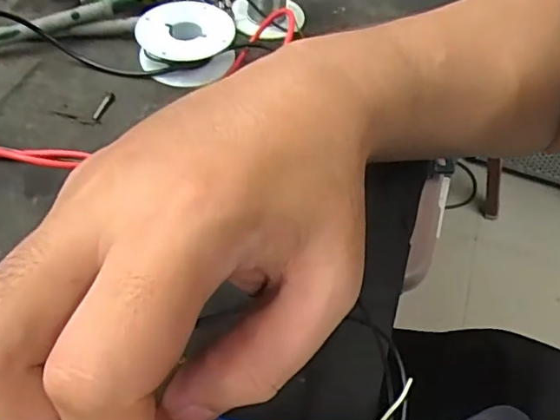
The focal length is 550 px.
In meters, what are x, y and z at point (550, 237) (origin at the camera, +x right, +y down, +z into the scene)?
(0.611, 0.062, 1.243)

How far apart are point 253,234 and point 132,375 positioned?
4.6cm

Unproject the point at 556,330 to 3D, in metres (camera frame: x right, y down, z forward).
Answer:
(0.585, 0.254, 1.161)

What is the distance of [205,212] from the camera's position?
135mm

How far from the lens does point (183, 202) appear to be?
0.442ft

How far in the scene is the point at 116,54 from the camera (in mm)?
355

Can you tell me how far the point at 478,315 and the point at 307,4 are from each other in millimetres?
987

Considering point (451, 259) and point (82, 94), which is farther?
point (451, 259)

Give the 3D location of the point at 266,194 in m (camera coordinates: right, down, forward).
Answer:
(-0.004, -0.004, 0.150)

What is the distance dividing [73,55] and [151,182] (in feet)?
0.805

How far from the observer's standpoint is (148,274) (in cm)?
12.6

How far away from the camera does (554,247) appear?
1236mm

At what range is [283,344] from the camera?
163 millimetres

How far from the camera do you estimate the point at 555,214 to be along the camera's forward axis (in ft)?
4.108

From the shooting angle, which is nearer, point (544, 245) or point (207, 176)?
point (207, 176)

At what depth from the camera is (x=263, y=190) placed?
15.0cm

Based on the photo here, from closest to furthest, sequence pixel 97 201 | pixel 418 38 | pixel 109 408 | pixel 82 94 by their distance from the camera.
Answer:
pixel 109 408, pixel 97 201, pixel 418 38, pixel 82 94

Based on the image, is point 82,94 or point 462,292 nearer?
point 82,94

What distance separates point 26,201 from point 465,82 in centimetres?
22.8

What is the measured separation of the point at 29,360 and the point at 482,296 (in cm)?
120.8

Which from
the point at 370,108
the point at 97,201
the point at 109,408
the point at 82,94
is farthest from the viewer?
the point at 82,94

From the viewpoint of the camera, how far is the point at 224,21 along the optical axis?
13.79 inches

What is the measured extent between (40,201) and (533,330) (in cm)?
113.7
